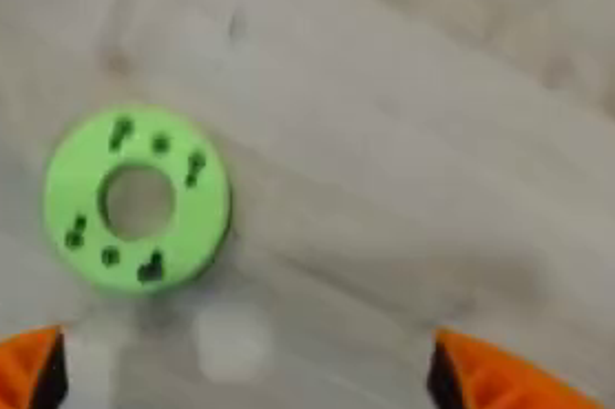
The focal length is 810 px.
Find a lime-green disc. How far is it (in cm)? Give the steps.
Location: (133, 133)
Edges: (45, 200), (231, 200)
Apparent size = 231 − 45 = 186 px
Real size ≈ 8.9 cm
Depth = focal length × real size ÷ apparent size = 810 × 8.9 ÷ 186 = 38.8 cm
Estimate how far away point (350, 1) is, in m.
0.40
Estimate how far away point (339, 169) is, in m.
0.41
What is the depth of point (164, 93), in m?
0.40
